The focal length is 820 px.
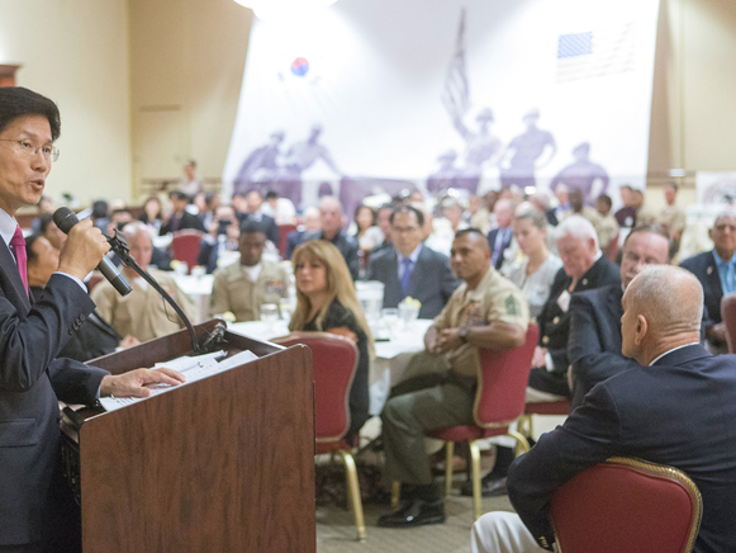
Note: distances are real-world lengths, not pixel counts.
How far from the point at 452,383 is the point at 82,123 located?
45.3 feet

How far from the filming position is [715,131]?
12373 mm

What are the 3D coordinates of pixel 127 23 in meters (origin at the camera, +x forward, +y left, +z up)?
(17.02, 4.97, 5.22)

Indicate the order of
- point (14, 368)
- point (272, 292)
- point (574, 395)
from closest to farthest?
point (14, 368) < point (574, 395) < point (272, 292)

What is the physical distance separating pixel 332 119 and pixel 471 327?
1180cm

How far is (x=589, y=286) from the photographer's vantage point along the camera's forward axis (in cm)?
432

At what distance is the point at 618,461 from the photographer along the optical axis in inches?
67.7

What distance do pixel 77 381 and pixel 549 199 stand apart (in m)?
9.59

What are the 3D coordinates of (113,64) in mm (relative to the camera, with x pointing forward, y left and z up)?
(16655, 5146, 4288)

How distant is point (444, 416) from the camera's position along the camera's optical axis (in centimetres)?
383

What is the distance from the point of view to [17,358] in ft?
4.46

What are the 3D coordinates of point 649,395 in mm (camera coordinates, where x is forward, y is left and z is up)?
(1749, -597, -251)

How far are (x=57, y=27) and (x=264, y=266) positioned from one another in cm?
1186

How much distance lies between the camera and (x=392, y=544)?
3.67 meters

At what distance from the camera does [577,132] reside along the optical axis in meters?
12.7

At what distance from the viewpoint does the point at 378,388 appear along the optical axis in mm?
4129

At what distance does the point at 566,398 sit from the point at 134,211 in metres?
13.2

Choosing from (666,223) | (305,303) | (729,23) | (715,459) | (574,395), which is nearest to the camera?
(715,459)

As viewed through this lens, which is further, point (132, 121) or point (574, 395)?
point (132, 121)

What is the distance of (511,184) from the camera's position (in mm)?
13229

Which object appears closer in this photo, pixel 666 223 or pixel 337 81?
pixel 666 223

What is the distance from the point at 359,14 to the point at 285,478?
14.2 metres
